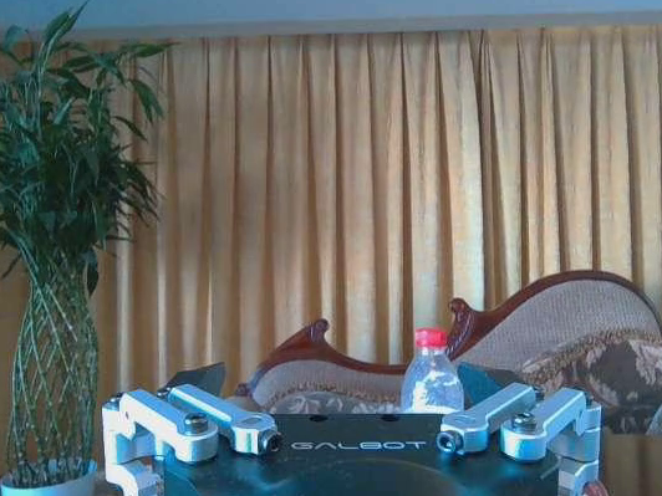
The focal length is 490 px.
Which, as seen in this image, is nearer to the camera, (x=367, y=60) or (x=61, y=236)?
(x=61, y=236)

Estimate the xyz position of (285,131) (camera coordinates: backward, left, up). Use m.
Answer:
(-2.590, 0.241, 0.615)

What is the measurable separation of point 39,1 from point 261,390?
193.2cm

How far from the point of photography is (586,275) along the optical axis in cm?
200.1

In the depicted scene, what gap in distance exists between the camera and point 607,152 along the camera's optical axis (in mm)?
2594

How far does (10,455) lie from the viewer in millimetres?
1742

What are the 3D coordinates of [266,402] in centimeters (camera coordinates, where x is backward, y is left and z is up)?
(-181.0, 24.0, -57.7)

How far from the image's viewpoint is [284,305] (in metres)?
2.541

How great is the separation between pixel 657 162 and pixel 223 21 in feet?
7.612

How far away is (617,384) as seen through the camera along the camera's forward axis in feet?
5.439

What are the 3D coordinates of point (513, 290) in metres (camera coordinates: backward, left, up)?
(-2.528, -0.932, -0.218)

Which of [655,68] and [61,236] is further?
[655,68]

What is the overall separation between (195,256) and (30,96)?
106.3cm

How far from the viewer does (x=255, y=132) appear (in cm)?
259.1

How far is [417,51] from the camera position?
2.605 metres

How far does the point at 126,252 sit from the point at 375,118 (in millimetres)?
1488

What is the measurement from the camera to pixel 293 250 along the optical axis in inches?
100.39

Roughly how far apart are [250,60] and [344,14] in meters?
0.574

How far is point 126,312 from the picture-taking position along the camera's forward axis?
2.527m

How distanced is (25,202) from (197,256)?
3.053 ft

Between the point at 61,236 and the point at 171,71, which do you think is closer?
the point at 61,236
